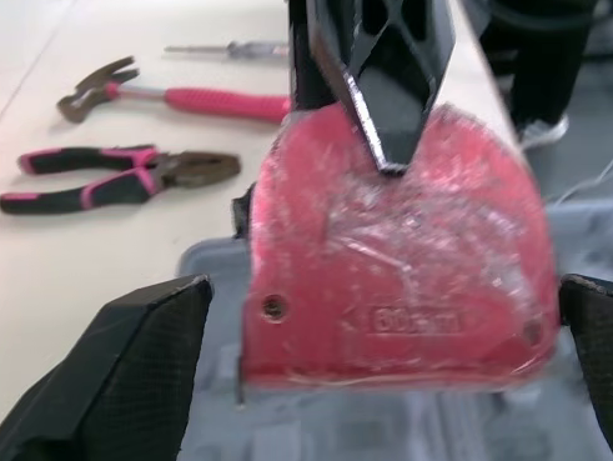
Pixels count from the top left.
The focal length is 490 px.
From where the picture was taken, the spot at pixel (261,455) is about 0.198 meters away.
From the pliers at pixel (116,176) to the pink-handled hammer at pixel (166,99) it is 0.092 meters.
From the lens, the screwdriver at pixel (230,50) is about 0.426 meters away.
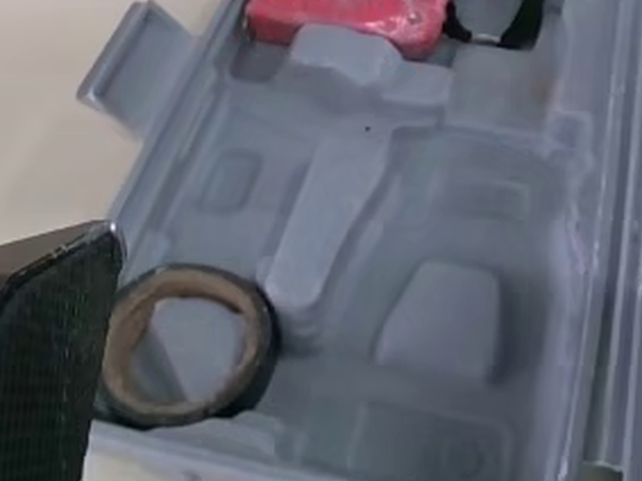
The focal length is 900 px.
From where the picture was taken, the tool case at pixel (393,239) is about 0.230 meters away.
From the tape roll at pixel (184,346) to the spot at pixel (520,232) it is 0.089 meters.
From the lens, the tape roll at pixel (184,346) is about 0.212 meters away.
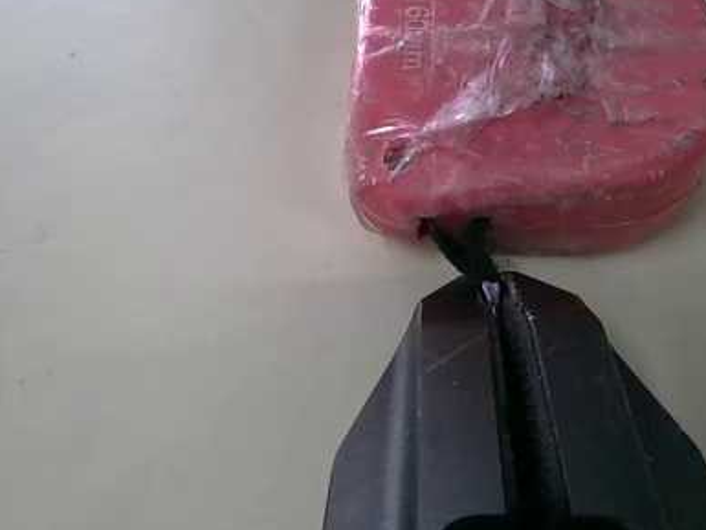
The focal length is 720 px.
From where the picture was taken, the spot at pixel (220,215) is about 0.107 meters away.
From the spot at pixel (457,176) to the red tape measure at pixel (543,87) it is 0.020 meters.
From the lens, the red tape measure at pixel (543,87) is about 0.097 meters away.
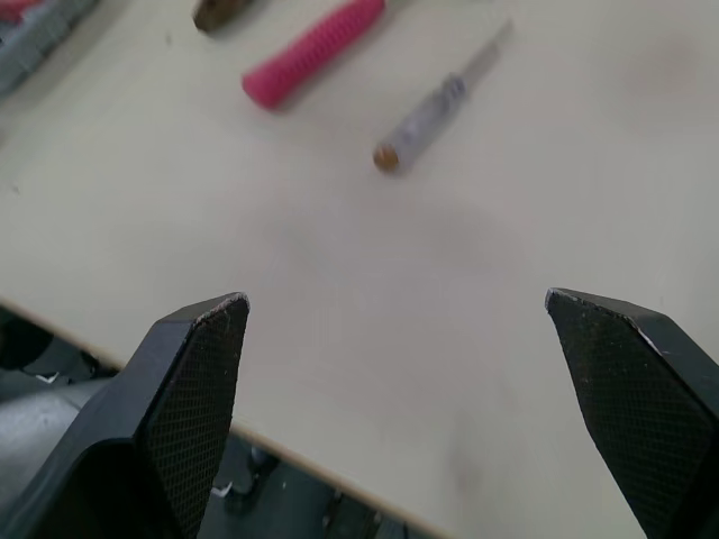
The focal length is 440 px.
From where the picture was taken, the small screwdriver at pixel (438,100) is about 0.235 meters away.
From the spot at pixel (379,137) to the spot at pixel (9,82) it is 0.213 meters.
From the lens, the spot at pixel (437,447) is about 0.167 meters away.
